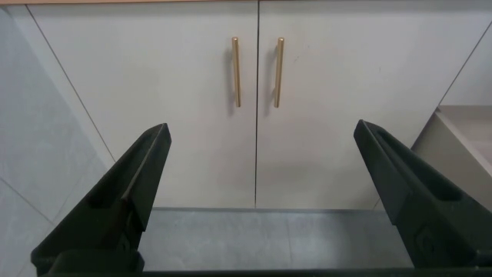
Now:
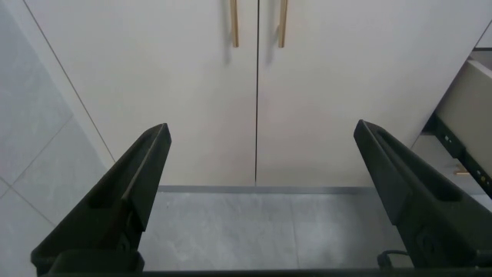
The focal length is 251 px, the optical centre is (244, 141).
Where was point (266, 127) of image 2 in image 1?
[264, 162]
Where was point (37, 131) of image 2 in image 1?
[68, 172]
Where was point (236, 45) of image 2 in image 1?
[238, 104]
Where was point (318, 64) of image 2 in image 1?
[309, 115]
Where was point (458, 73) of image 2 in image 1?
[429, 121]
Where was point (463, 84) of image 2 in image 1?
[433, 132]
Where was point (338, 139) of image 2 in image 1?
[328, 171]
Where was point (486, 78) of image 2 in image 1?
[449, 131]
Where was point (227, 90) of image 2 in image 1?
[230, 134]
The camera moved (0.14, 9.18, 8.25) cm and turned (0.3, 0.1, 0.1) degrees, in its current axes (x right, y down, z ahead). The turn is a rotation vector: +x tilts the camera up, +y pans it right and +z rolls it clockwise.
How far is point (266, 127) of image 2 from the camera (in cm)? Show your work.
In image 1: (264, 162)
Lens distortion: small
With the camera's turn undone = (264, 162) rotated by (-0.3, -0.1, -0.1) degrees = (264, 163)
Shift in y = 163 - 127 = 36 px
Pixels from centre = 163 - 141 = 22 px
Depth = (focal length · move down - pixels from centre · move ahead) / shift = (251 · 9.18 - 22 · 8.25) / 36 = (2304.18 - 181.5) / 36 = 2122.68 / 36 = 59.0 cm
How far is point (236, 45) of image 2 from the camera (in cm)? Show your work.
In image 1: (238, 104)
Lens distortion: small
With the camera's turn undone = (238, 104) rotated by (-0.3, -0.1, -0.1) degrees = (238, 105)
Shift in y = 105 - 45 = 60 px
Pixels from centre = 105 - 141 = -36 px
Depth = (focal length · move down - pixels from centre · move ahead) / shift = (251 · 9.18 - (-36) · 8.25) / 60 = (2304.18 - (-297)) / 60 = 2601.18 / 60 = 43.4 cm
